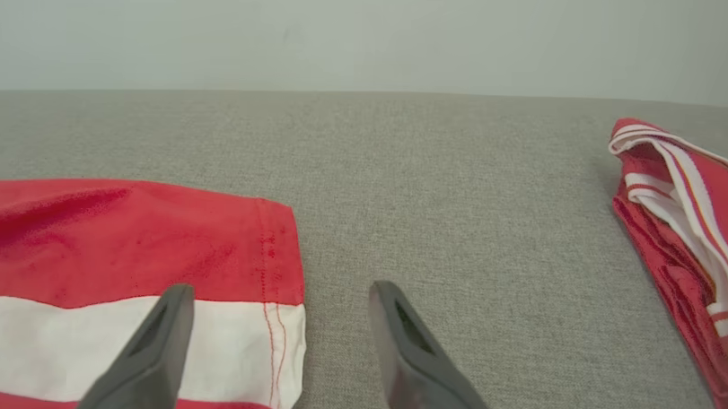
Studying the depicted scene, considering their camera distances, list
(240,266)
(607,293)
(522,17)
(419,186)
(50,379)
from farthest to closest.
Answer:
(522,17), (419,186), (607,293), (240,266), (50,379)

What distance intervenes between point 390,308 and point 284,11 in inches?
21.72

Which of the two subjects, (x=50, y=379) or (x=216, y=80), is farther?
(x=216, y=80)

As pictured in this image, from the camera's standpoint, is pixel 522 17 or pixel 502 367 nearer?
pixel 502 367

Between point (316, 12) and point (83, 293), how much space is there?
0.497 m

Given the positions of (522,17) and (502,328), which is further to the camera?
(522,17)

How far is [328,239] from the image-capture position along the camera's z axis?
250mm

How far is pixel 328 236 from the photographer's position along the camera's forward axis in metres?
0.253

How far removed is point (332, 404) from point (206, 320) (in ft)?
0.212

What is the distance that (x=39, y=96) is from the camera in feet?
1.374

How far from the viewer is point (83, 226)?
6.90 inches

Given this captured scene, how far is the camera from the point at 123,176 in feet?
0.961

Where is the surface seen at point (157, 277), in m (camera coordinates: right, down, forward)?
(-0.083, 0.028, 0.165)

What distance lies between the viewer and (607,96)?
0.616 m

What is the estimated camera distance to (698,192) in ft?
0.826

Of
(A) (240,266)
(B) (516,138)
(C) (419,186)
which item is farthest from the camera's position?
(B) (516,138)

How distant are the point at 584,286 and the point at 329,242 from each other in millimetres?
133

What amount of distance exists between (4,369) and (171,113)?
0.290 metres

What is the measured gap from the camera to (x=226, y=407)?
14.5 cm

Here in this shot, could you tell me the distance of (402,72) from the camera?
61.1cm

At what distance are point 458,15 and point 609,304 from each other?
437 mm

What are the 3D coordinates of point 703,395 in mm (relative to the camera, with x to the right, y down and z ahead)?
(144, 81, 193)

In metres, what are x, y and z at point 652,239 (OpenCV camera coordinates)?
(0.153, 0.020, 0.257)
